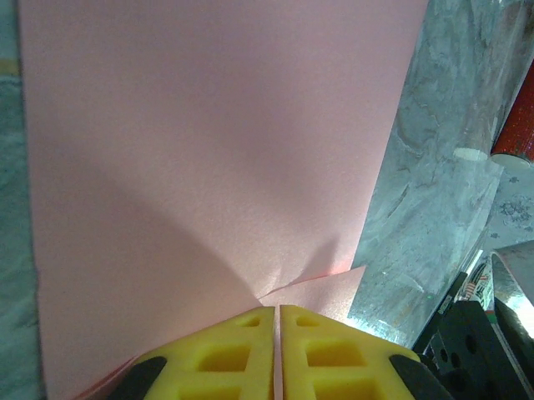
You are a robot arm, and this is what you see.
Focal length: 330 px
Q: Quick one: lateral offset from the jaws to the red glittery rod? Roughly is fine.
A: 25 cm to the right to line up with the red glittery rod.
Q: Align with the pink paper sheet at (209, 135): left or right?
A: Left!
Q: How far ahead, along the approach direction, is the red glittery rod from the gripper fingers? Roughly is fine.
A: 27 cm more.
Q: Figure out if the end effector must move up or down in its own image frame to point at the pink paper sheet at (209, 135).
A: It has to go up to point at the pink paper sheet at (209, 135).
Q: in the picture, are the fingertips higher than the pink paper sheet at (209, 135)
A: No.
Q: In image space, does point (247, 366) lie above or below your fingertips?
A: In the photo, point (247, 366) is below the fingertips.
